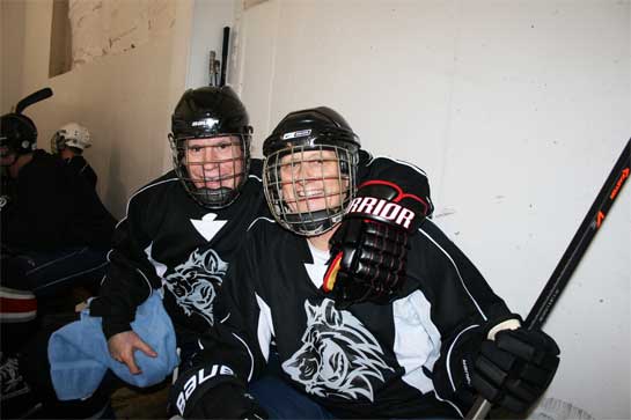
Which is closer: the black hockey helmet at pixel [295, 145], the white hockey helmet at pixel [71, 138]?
black hockey helmet
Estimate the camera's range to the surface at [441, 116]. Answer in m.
1.49
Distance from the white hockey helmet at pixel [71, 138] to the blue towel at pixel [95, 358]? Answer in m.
2.33
